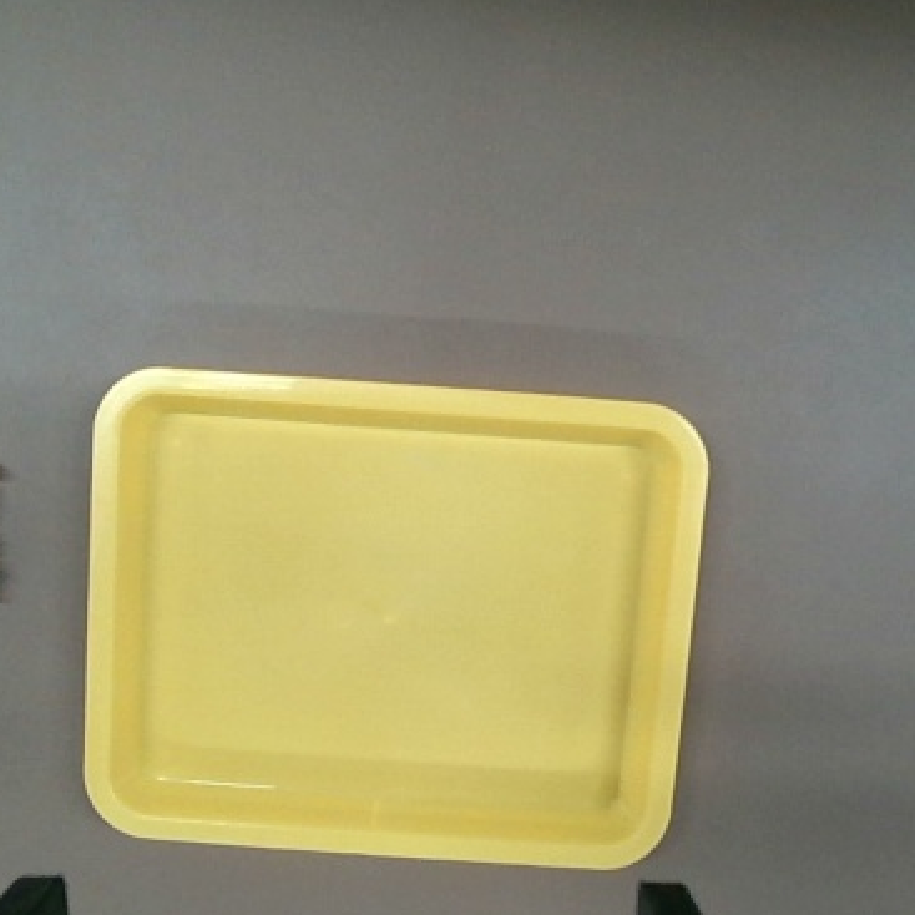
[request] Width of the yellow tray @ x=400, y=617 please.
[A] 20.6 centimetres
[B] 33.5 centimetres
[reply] [B] 33.5 centimetres
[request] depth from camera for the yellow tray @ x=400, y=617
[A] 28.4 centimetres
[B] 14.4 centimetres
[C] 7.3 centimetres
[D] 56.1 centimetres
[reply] [D] 56.1 centimetres
